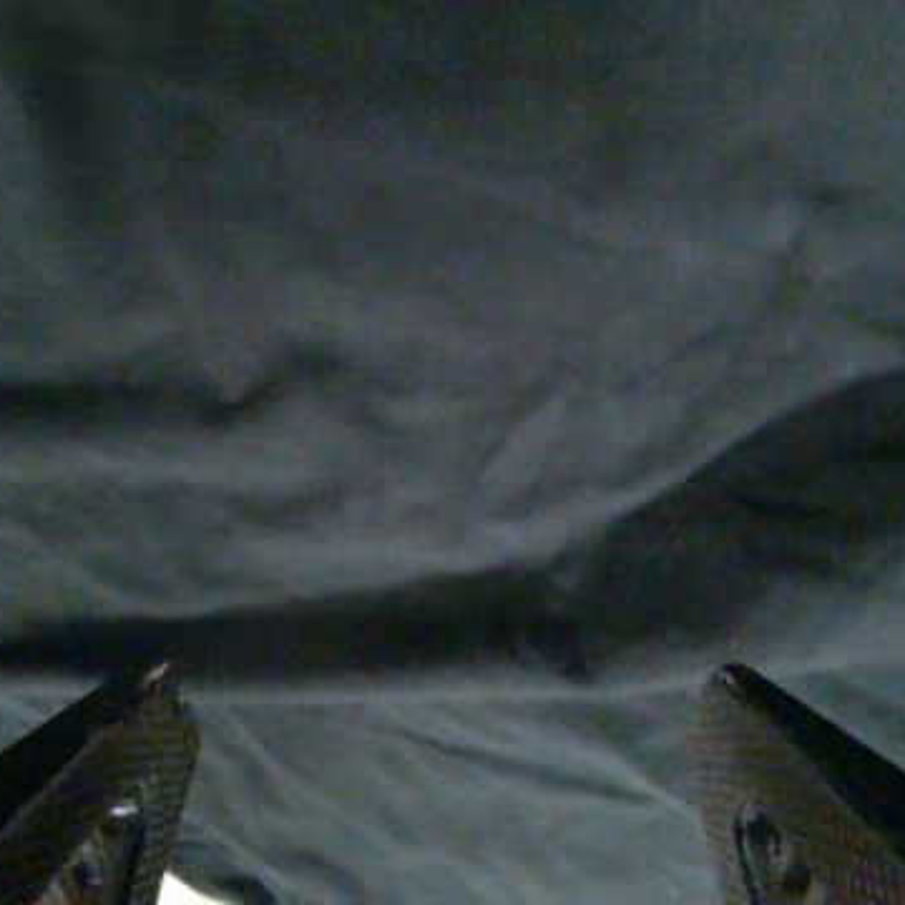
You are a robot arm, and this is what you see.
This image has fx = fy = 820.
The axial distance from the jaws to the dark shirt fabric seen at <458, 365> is 3.9 in.
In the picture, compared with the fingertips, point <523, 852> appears lower.
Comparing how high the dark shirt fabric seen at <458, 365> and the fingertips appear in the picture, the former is higher.
